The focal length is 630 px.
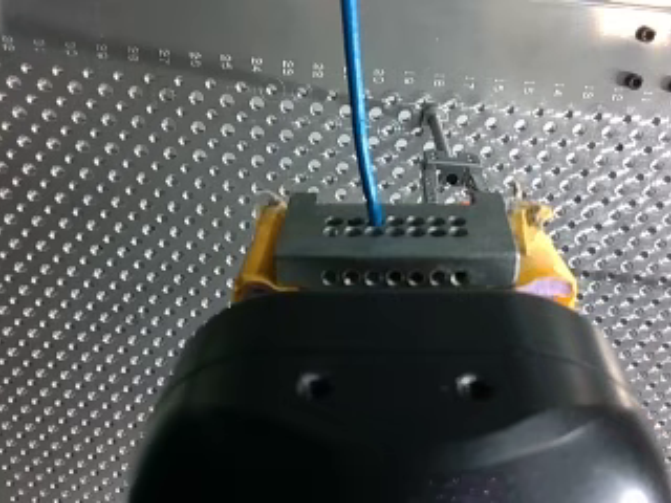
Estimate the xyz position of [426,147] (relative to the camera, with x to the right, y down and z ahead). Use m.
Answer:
(0.064, -0.073, 0.436)

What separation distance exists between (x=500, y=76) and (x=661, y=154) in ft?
0.424

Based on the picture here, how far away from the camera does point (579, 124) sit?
0.422m

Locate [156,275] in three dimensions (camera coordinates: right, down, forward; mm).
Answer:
(-138, 19, 497)

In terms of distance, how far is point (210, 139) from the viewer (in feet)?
1.454

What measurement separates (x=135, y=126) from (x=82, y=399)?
0.253 meters

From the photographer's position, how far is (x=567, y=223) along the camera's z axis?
17.93 inches

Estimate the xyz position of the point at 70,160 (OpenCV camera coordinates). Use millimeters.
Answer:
(-186, -64, 458)

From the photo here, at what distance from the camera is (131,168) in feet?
1.497

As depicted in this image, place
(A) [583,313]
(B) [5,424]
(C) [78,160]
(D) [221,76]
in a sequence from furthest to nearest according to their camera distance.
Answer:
(B) [5,424] > (A) [583,313] > (C) [78,160] > (D) [221,76]

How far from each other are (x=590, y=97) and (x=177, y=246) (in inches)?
12.36

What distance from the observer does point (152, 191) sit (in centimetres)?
46.4

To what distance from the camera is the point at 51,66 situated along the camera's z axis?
1.403ft

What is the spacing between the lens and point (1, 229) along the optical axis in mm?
488

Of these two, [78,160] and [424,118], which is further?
[78,160]

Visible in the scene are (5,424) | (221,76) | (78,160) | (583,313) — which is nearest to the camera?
(221,76)

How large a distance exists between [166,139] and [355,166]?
132 millimetres

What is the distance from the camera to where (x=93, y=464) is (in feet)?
1.937

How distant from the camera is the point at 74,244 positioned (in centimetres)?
48.7

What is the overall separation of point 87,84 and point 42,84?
0.030m

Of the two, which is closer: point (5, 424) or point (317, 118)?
point (317, 118)

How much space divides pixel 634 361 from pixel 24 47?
1.667 feet
